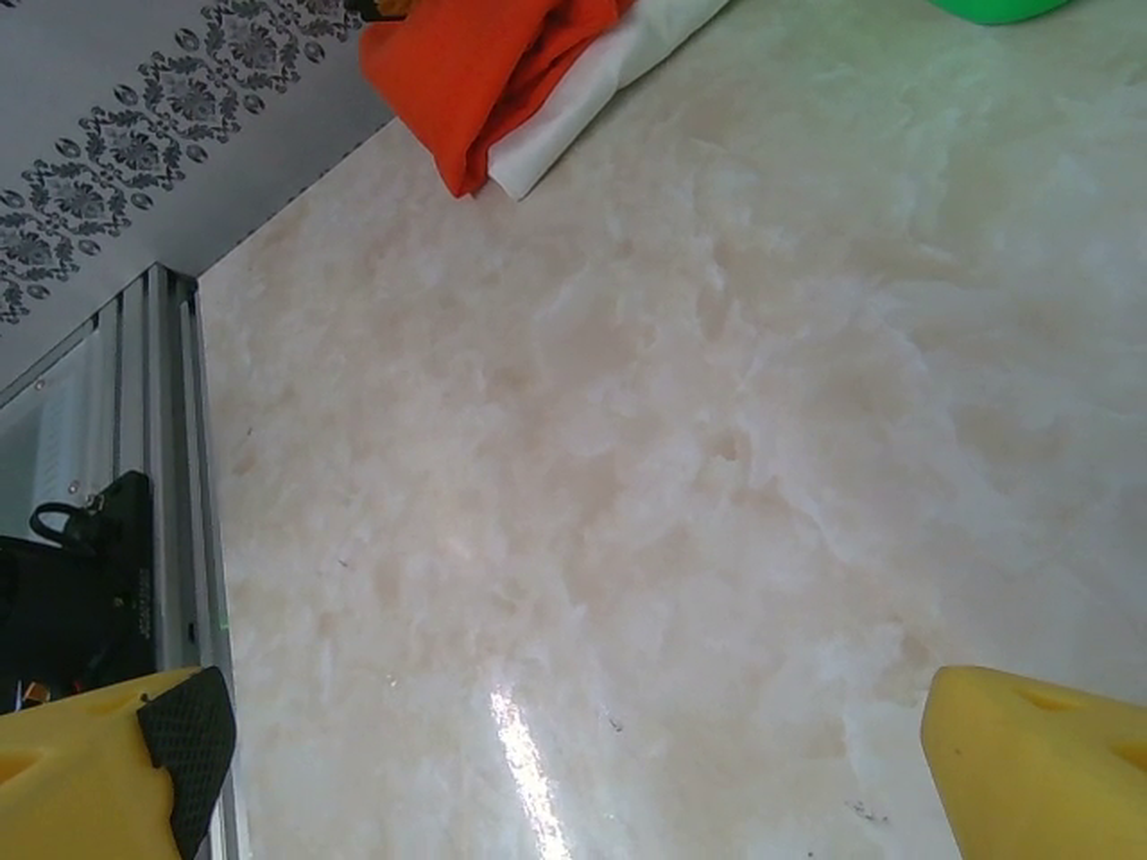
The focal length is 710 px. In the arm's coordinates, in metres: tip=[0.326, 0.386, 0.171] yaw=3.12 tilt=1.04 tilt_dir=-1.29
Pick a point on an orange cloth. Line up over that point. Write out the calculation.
Orange cloth: at (463, 70)
Going straight down, the gripper lands at: (807, 778)
Gap right in the picture ≈ -0.107 m
Gap up in the picture ≈ 0.333 m
Picture right, in the arm's axes = (cos(yaw), sin(yaw)) = (cos(3.12), sin(3.12)) = (-1.000, 0.022)
Picture up, in the arm's axes = (-sin(yaw), cos(yaw)) = (-0.022, -1.000)
Move = gap right * picture right + gap up * picture up = -0.107 * (-1.000, 0.022) + 0.333 * (-0.022, -1.000) = (0.100, -0.335) m
Target = tip + move = (0.326, 0.386) + (0.100, -0.335) = (0.426, 0.051) m
Length of the move = sqrt(0.100^2 + (-0.335)^2) = 0.350 m
Lined up to begin with (within 0.02 m)? 0.350 >= 0.02, so no
